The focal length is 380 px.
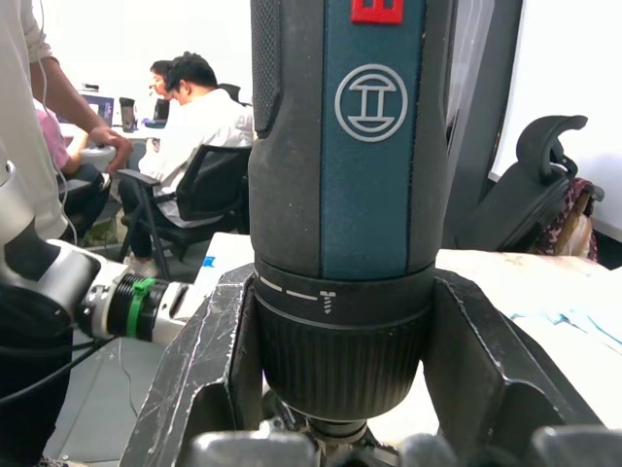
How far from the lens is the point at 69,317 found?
311 millimetres

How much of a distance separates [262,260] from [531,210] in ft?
3.015

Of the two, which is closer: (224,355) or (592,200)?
(224,355)

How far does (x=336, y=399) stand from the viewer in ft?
0.260

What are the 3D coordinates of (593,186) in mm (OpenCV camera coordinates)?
(626, -96, 850)

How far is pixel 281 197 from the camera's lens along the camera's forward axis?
69 mm

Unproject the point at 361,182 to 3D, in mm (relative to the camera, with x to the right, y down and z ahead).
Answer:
(8, -8, 65)

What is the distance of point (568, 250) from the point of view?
91.4 centimetres

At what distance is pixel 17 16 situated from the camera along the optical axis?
617 millimetres

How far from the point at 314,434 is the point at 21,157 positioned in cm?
76.2

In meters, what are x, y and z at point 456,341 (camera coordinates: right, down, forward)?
(0.027, 0.021, 0.071)

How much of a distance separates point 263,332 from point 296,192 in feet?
0.105

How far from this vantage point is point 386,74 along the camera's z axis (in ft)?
0.202

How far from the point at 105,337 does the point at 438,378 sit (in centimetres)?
33.0

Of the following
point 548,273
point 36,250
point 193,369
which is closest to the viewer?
point 193,369

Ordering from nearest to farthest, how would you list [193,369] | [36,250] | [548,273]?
[193,369] < [36,250] < [548,273]

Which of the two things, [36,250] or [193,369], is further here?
[36,250]

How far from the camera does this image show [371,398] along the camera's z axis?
80mm

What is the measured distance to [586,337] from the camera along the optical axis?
53.4 cm

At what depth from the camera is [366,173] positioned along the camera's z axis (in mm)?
65

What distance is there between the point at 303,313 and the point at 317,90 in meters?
0.040

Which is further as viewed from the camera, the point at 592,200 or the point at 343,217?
the point at 592,200

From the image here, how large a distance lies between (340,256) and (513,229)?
3.009ft
